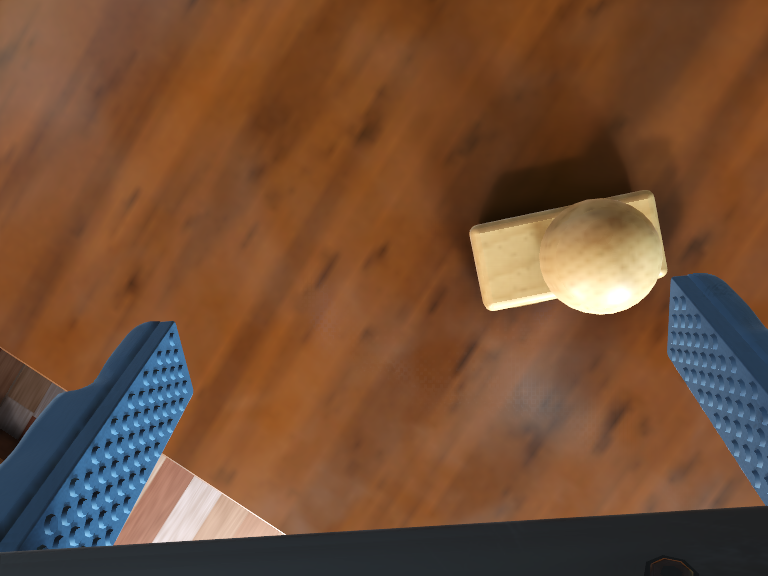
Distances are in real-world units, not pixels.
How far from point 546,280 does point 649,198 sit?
65 millimetres

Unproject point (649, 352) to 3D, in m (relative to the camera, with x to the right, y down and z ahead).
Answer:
(0.095, 0.023, 0.254)

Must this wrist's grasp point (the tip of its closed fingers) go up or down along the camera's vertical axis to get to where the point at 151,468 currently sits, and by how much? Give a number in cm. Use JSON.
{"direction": "down", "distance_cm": 2.5}

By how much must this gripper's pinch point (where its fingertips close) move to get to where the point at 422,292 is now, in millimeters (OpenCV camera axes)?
(6, -10, 96)

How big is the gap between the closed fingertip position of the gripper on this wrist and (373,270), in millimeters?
99

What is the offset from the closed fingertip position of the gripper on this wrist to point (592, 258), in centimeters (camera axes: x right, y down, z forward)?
(4.4, -1.9, 1.6)

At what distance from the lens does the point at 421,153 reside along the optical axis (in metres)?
0.255

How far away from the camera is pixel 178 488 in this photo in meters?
1.062

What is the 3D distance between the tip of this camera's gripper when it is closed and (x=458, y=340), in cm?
9.8

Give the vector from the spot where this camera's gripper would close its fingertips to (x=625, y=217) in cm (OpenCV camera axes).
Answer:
(5.3, -2.9, 1.8)

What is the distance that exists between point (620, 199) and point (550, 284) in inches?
2.42

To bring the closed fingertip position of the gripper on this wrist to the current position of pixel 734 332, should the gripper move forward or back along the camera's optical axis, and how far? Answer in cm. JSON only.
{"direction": "back", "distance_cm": 3.4}

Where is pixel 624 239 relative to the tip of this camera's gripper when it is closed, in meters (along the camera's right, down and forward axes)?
(0.052, -0.023, 0.015)

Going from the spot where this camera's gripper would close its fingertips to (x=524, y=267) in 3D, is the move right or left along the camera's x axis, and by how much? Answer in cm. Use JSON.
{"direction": "right", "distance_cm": 3.9}

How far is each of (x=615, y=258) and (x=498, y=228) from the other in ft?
0.216

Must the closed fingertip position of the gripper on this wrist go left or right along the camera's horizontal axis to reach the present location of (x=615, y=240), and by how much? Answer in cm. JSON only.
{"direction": "right", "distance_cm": 5.0}

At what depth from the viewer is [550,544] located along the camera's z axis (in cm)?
7.1

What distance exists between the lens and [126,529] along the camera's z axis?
1074 mm

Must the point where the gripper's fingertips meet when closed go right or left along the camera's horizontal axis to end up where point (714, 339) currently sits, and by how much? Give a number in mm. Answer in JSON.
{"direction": "right", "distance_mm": 53}

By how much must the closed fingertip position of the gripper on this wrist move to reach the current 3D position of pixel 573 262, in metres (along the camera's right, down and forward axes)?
(0.040, -0.018, 0.019)
